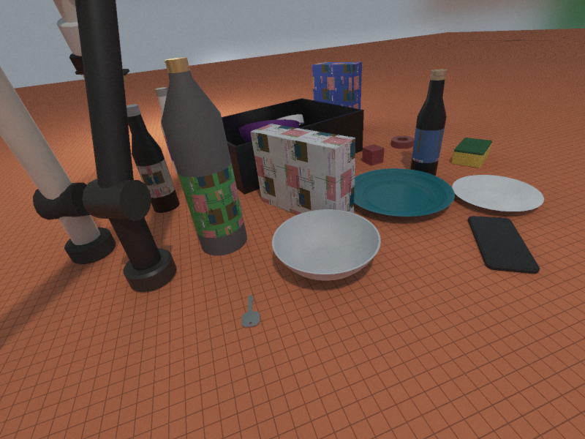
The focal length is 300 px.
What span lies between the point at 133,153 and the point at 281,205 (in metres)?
0.328

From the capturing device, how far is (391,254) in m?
0.498

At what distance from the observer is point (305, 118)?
107.6cm

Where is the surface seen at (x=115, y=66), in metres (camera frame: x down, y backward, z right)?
(-0.196, -0.381, -0.226)

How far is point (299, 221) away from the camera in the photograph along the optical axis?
53.5 centimetres

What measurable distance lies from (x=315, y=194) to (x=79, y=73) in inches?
22.83

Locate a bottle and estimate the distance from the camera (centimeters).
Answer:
[430, 126], 64.9 centimeters

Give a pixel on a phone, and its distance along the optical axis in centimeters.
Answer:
[502, 245], 47.9 centimeters

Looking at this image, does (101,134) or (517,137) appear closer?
(101,134)

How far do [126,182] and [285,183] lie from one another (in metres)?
0.294

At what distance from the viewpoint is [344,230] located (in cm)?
53.1

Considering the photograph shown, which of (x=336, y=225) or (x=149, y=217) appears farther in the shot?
(x=149, y=217)

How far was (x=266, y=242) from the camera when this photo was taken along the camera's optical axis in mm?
558

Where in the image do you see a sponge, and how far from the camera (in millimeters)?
(472, 152), 726 millimeters

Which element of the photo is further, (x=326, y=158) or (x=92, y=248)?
(x=92, y=248)

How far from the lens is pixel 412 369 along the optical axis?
0.333 m

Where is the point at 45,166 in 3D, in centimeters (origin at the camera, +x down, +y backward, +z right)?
(-8.3, -46.5, -38.4)

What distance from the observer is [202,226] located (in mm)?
506

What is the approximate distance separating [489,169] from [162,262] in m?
0.754

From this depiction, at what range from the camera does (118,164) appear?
1.308 feet
